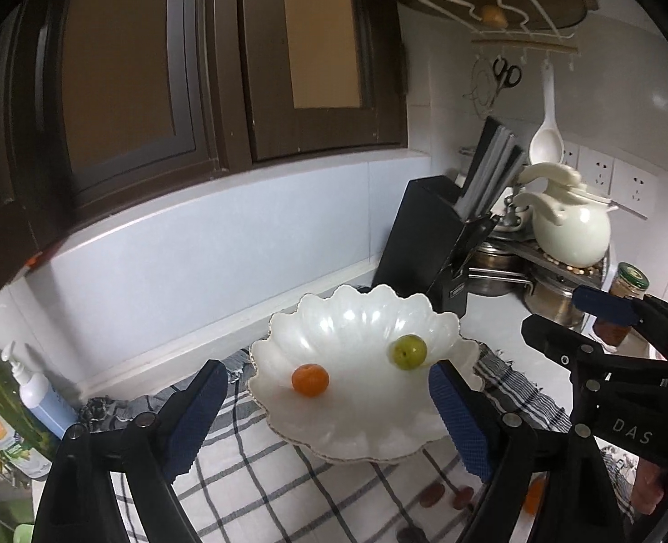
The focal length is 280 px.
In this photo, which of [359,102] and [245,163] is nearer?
[245,163]

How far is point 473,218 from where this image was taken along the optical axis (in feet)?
1.081

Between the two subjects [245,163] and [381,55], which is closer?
[245,163]

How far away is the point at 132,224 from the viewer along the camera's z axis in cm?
27.2

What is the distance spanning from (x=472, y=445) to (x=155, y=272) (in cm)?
37.6

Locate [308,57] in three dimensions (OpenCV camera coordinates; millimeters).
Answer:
(-42, -377, 382)

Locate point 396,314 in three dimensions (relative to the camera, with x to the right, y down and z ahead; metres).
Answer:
(0.097, 0.065, 0.421)

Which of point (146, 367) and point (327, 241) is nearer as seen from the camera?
point (146, 367)

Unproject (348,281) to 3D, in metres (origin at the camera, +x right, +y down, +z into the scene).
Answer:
(0.026, 0.017, 0.508)

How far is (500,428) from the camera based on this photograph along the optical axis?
6.3 centimetres

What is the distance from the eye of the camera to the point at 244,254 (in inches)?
15.25

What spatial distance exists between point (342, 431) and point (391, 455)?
0.089 m

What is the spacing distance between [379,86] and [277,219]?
356mm

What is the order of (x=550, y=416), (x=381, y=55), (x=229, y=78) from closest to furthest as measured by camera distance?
(x=550, y=416)
(x=229, y=78)
(x=381, y=55)

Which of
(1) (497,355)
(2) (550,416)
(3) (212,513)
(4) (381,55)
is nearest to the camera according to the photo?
(3) (212,513)

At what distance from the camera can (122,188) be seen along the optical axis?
0.344 meters

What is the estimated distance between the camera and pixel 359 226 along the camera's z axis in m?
0.499

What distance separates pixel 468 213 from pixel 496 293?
0.881 feet

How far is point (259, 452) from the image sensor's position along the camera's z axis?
0.271 meters

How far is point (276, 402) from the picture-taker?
0.298m

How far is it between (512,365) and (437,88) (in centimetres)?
54.5

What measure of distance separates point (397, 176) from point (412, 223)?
0.157 metres

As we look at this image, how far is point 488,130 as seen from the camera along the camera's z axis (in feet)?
0.799
